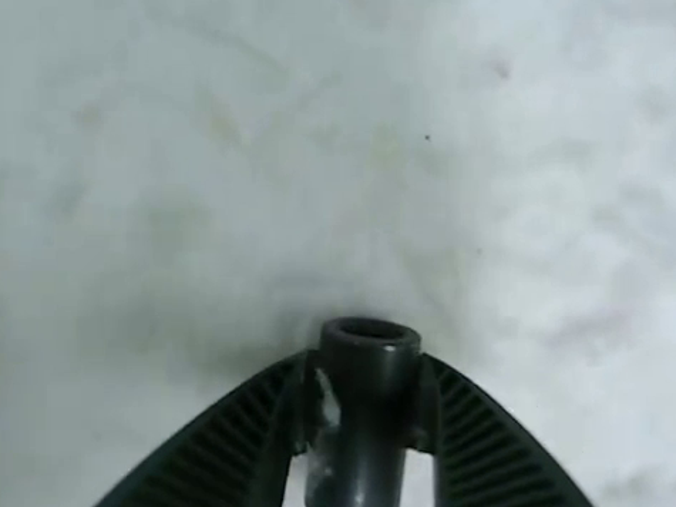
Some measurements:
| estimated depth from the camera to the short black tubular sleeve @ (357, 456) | 0.115 meters |
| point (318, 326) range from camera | 0.118 meters |
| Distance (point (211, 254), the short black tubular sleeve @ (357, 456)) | 0.045 meters |
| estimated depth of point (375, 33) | 0.110 meters |
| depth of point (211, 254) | 0.115 meters |
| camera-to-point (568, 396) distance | 0.122 meters |
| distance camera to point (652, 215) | 0.117 meters |
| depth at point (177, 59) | 0.113 meters |
